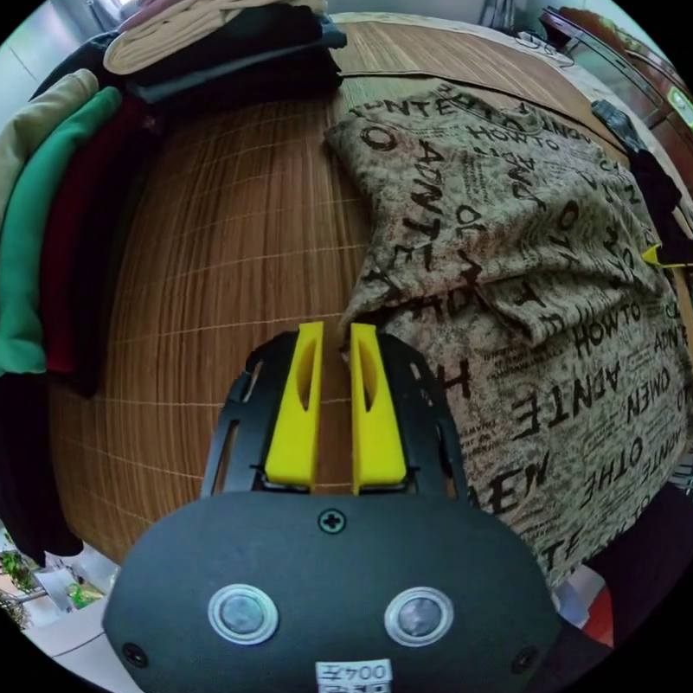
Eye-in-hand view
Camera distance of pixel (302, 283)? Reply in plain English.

Pixel (302, 283) lies at roughly 0.185 metres from the camera.

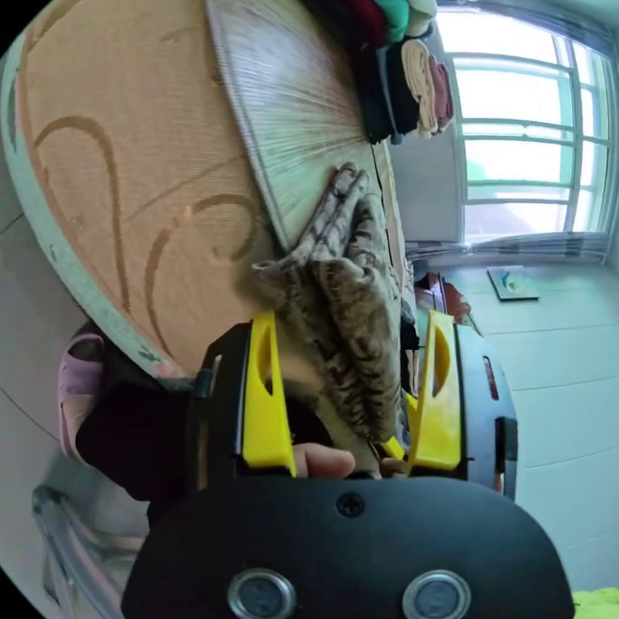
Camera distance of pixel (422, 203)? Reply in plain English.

Pixel (422, 203) lies at roughly 2.232 metres from the camera.

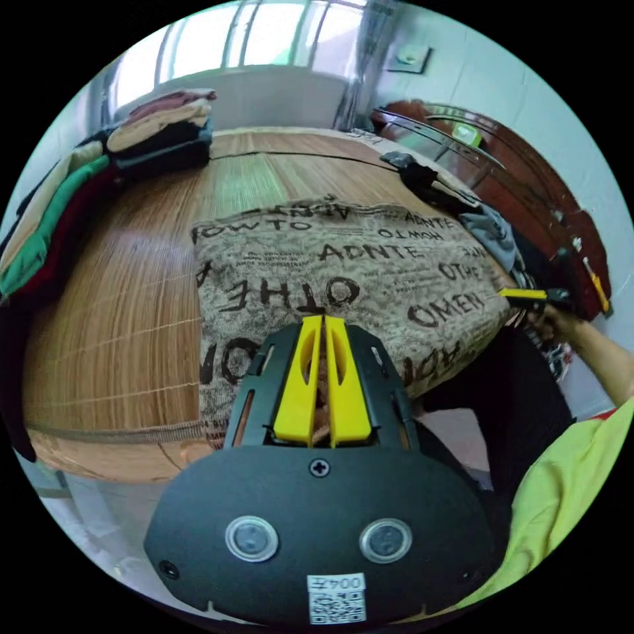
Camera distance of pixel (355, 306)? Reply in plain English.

Pixel (355, 306) lies at roughly 0.195 metres from the camera.

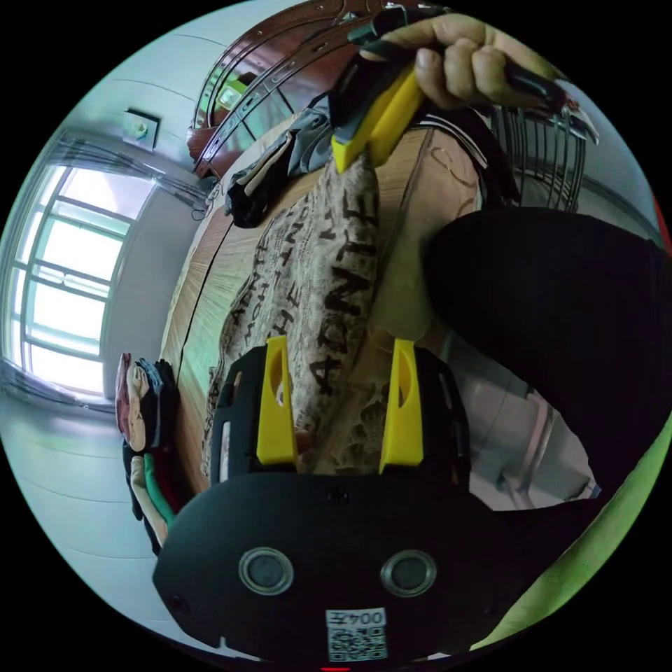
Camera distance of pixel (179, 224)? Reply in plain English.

Pixel (179, 224) lies at roughly 1.487 metres from the camera.

